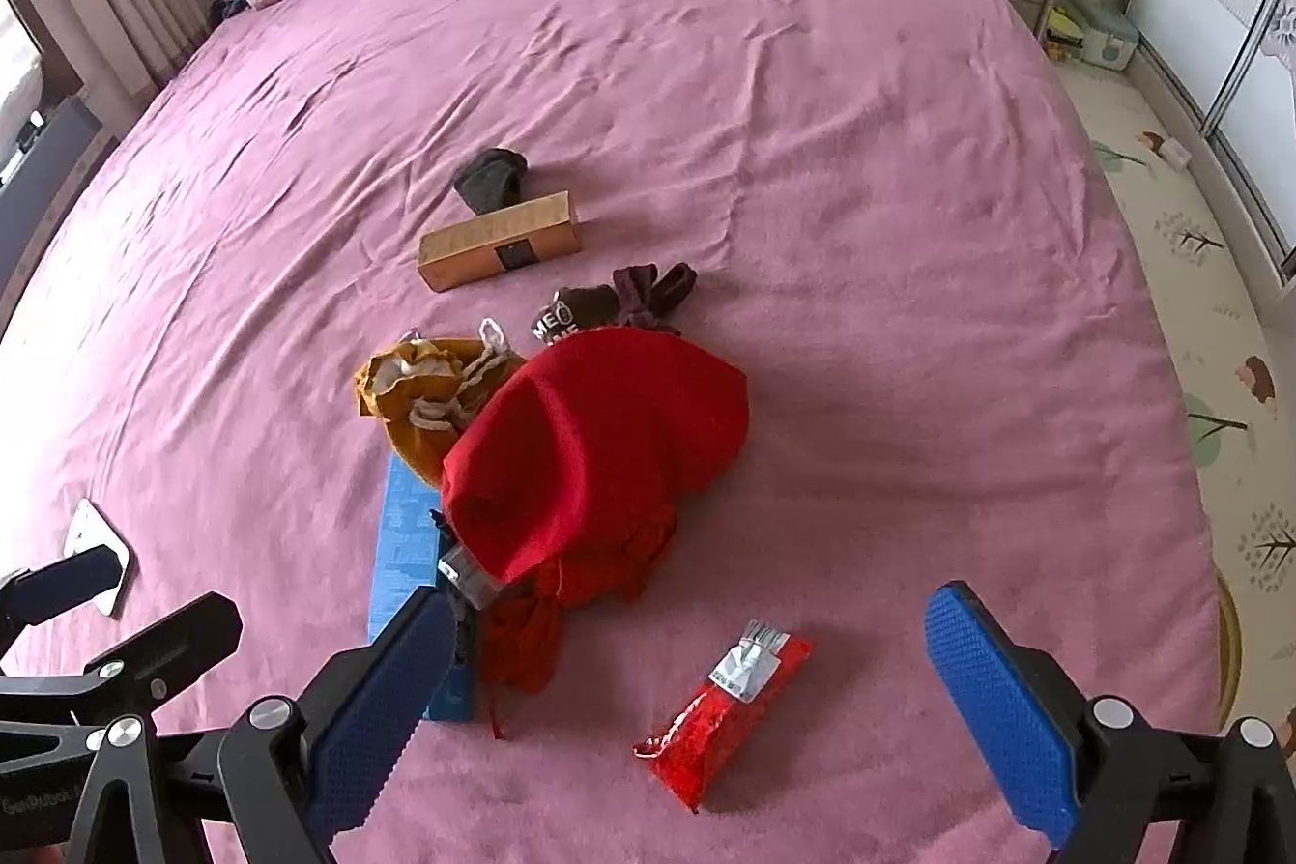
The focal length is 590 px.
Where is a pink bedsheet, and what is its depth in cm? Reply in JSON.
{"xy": [770, 81], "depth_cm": 49.5}
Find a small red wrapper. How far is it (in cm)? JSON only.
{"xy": [760, 666], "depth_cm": 27.0}
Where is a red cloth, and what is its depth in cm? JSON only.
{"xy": [620, 421], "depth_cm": 27.3}
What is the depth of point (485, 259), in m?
0.412
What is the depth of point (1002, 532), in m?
0.311
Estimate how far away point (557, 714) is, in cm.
29.2
